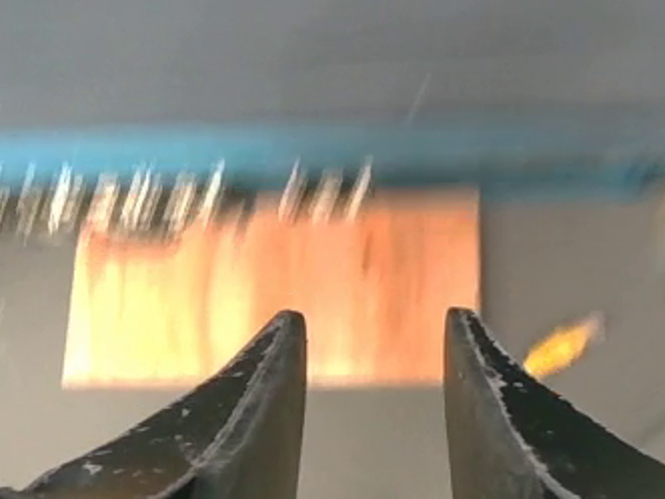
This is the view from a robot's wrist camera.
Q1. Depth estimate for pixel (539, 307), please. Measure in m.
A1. 0.404 metres.

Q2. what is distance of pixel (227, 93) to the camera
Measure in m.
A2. 0.132 metres.

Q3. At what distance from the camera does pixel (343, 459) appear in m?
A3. 0.407 metres.

